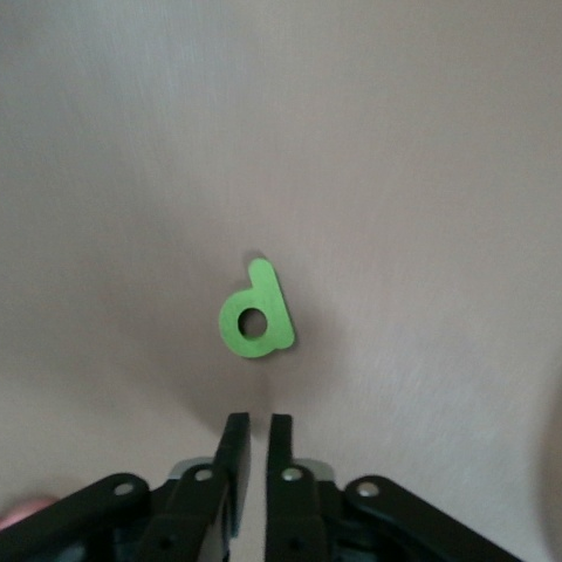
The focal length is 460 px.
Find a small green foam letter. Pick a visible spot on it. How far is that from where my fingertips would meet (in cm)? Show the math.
Where the fingertips would meet: pixel (259, 457), depth ~ 16.4 cm
Small green foam letter: pixel (265, 297), depth ~ 15.9 cm
Forward = object depth - fingertip depth = 15.9 - 16.4 = -0.5 cm
Right of the fingertips ~ 0.2 cm
Down from the fingertips ~ -5.8 cm
Distance = sqrt(forward**2 + right**2 + down**2) = sqrt((-0.5)**2 + 0.2**2 + (-5.8)**2) = 5.8 cm
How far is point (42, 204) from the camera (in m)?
0.154
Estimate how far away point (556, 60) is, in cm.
15.4
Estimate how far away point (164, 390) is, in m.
0.165
